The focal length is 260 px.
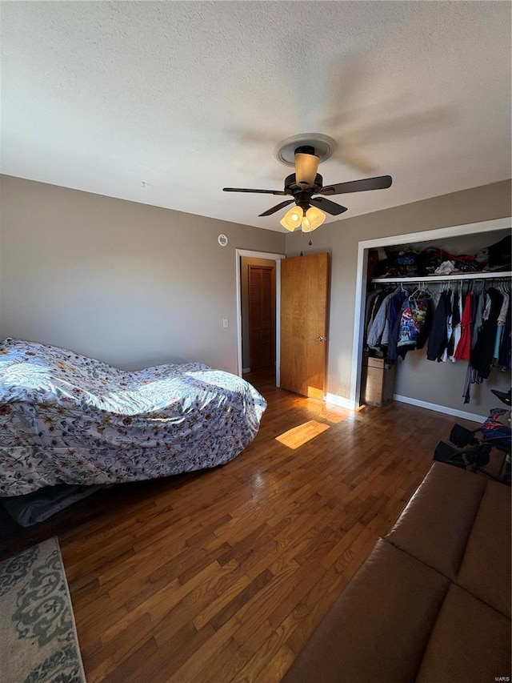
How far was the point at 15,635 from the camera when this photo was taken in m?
1.07

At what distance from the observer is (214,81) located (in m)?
1.07

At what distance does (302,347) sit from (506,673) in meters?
3.07

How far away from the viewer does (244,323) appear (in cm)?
438

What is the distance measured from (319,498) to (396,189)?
250 centimetres

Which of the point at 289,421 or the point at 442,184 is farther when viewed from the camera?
the point at 289,421

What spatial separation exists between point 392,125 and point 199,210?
1864mm

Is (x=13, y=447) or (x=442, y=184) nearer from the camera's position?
(x=13, y=447)

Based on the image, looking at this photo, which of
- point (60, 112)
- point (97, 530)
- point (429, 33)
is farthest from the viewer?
point (97, 530)

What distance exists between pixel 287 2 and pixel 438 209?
7.29 feet

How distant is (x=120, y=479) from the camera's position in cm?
164

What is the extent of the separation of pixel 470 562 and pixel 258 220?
10.2ft

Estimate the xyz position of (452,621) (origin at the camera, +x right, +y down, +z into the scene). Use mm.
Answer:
(448, 639, 589)

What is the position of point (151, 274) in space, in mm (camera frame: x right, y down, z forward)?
(-1032, -664, 2553)

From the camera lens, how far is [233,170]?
1.82 meters

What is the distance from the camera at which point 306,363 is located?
3457 mm

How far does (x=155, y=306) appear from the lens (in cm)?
262

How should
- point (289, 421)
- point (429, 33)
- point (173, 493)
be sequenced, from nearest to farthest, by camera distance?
point (429, 33) → point (173, 493) → point (289, 421)

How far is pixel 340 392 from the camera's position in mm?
3260

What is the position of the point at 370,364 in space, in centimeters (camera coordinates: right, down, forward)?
(142, 29, 319)

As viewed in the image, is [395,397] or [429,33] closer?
[429,33]

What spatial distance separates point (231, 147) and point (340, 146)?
0.64 m

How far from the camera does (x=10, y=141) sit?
1.48 m
